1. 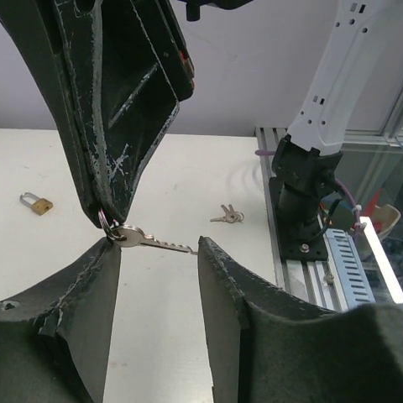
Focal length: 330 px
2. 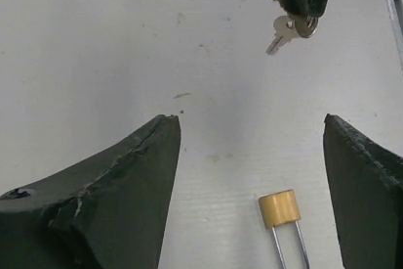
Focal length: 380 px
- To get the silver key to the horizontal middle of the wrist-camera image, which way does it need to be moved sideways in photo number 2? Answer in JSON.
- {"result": "left"}
